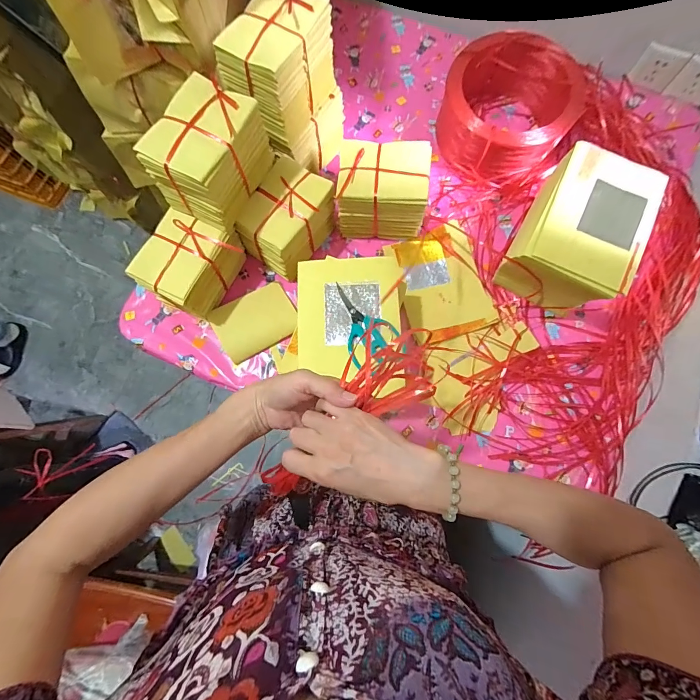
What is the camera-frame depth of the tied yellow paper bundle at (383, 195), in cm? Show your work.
Edges: (384, 142), (383, 239)
Real span parallel to the image plane ≈ 19.2 cm
Span in pixels = √((384 - 383)² + (239 - 142)²) = 97 px
Focal length ≈ 350 px
Depth = focal length · real span / span in pixels = 350 · 19.2 / 97 = 69.3 cm
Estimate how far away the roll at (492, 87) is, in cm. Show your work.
Edges: (509, 31), (509, 182)
Real span parallel to the image plane ≈ 32.0 cm
Span in pixels = 182 - 31 = 151 px
Depth = focal length · real span / span in pixels = 350 · 32.0 / 151 = 74.2 cm
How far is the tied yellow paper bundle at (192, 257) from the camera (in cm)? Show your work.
Edges: (234, 230), (180, 310)
Real span parallel to the image plane ≈ 18.3 cm
Span in pixels = √((234 - 180)² + (310 - 230)²) = 97 px
Depth = focal length · real span / span in pixels = 350 · 18.3 / 97 = 66.0 cm
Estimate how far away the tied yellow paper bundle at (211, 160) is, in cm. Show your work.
Edges: (245, 95), (173, 209)
Real span parallel to the image plane ≈ 22.0 cm
Span in pixels = √((245 - 173)² + (209 - 95)²) = 135 px
Depth = focal length · real span / span in pixels = 350 · 22.0 / 135 = 57.0 cm
